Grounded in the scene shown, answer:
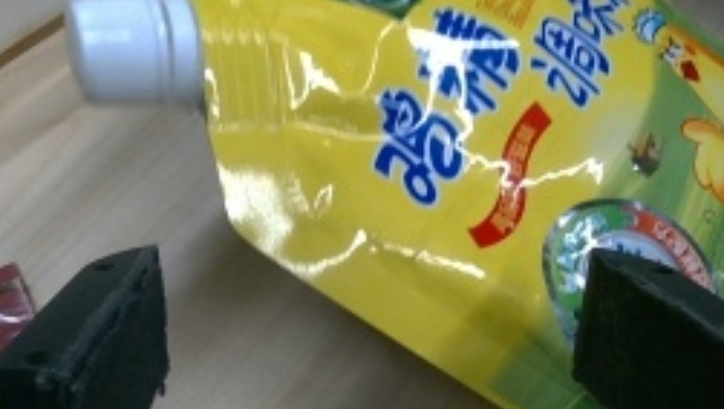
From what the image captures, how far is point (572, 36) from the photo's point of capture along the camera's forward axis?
158 millimetres

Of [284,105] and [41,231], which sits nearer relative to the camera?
[284,105]

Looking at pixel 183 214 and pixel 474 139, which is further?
pixel 183 214

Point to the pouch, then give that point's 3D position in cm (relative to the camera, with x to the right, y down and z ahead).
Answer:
(511, 148), at (3.2, -1.2, 13.9)

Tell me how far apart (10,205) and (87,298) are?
0.339 feet

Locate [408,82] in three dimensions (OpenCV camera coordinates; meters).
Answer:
(0.009, -0.026, 0.135)

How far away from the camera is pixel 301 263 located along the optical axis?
11.8 cm

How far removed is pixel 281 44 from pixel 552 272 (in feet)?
0.237

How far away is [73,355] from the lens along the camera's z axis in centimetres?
6.4

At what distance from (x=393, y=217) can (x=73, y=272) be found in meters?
0.086

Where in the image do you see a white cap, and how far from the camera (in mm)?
(134,44), 111 mm

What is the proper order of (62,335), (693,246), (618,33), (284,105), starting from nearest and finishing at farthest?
(62,335) → (284,105) → (693,246) → (618,33)

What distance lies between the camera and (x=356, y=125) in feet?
0.419

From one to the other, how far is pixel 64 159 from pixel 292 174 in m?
0.088

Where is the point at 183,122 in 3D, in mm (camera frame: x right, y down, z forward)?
(-54, -25, 187)

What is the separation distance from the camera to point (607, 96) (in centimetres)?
15.5

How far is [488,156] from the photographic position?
137mm

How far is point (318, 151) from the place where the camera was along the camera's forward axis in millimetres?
124

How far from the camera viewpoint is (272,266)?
0.542ft
